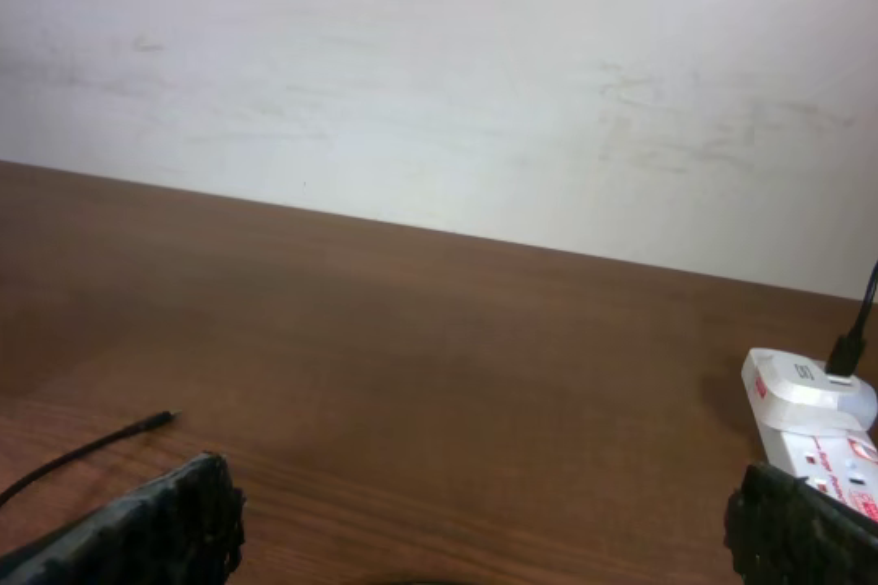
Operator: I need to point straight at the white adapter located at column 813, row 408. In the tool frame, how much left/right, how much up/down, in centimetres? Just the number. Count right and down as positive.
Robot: 20.0, 13.1
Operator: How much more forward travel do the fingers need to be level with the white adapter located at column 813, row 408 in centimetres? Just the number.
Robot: 19.6
